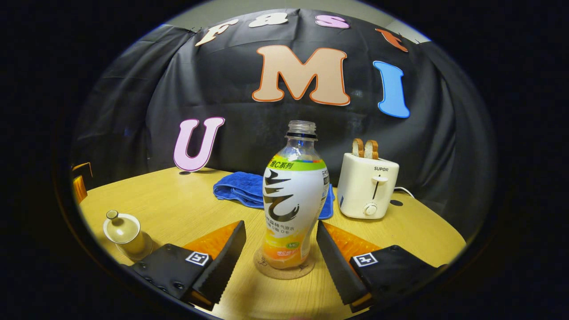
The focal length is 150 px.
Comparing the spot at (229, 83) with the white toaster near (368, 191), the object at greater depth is the spot at (229, 83).
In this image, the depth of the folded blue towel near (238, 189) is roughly 16.3 inches.
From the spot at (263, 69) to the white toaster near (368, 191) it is 25.7 inches.
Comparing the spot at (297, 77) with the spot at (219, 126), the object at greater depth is the spot at (219, 126).
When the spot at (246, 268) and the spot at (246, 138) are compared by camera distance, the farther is the spot at (246, 138).
